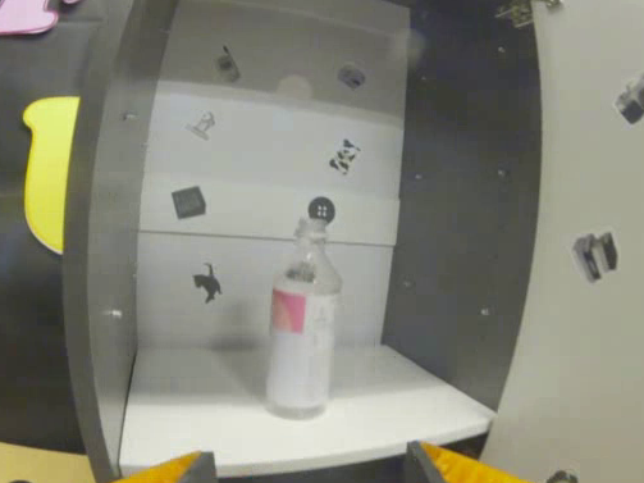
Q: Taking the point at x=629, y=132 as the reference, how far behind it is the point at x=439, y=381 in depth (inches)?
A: 2.6 in
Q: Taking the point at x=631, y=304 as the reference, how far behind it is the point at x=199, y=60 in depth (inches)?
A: 2.6 in
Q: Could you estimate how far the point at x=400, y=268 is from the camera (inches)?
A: 6.8 in
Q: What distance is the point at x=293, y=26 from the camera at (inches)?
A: 5.9 in
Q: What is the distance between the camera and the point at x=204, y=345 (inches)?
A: 6.0 in
